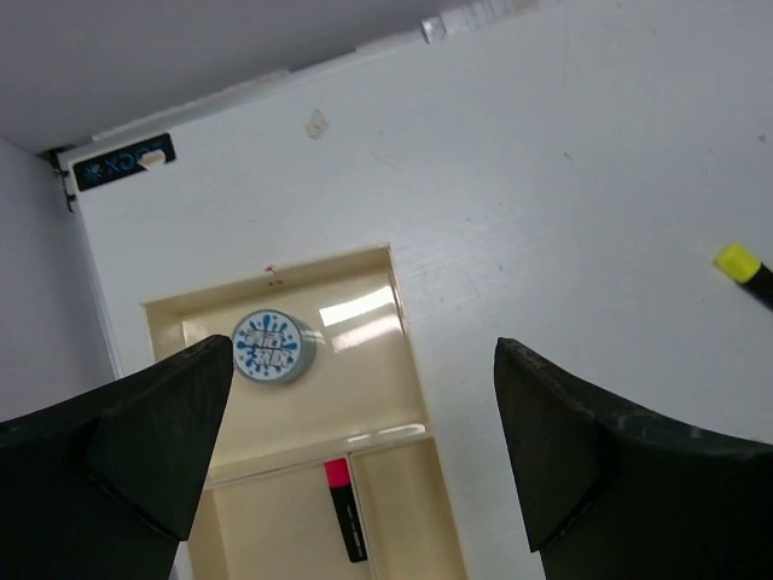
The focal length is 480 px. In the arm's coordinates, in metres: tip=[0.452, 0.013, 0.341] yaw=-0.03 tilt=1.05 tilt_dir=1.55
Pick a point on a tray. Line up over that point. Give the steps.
Tray: at (408, 363)
Spot straight below the gripper: (376, 366)
Error right in the picture: about 0.031 m
Error up in the picture: about 0.004 m
Picture right, in the arm's axes = (cos(yaw), sin(yaw)) = (cos(-0.03), sin(-0.03)) = (1.000, -0.030)
Picture up, in the arm's axes = (-sin(yaw), cos(yaw)) = (0.030, 1.000)
Move = error right * picture right + error up * picture up = 0.031 * (1.000, -0.030) + 0.004 * (0.030, 1.000) = (0.031, 0.003) m
Goal = tip + move = (0.452, 0.013) + (0.031, 0.003) = (0.483, 0.016) m
Length of the move = sqrt(0.031^2 + 0.003^2) = 0.031 m
Lined up already (within 0.02 m)? 0.031 >= 0.02, so no
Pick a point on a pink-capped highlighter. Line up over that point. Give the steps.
Pink-capped highlighter: at (344, 508)
Spot straight below the gripper: (376, 366)
Error right in the picture: about -0.029 m
Error up in the picture: about -0.131 m
Picture right, in the arm's axes = (cos(yaw), sin(yaw)) = (cos(-0.03), sin(-0.03)) = (1.000, -0.030)
Picture up, in the arm's axes = (-sin(yaw), cos(yaw)) = (0.030, 1.000)
Move = error right * picture right + error up * picture up = -0.029 * (1.000, -0.030) + (-0.131) * (0.030, 1.000) = (-0.033, -0.130) m
Goal = tip + move = (0.452, 0.013) + (-0.033, -0.130) = (0.419, -0.117) m
Length of the move = sqrt((-0.033)^2 + (-0.130)^2) = 0.134 m
Lined up already (within 0.02 m)? 0.134 >= 0.02, so no
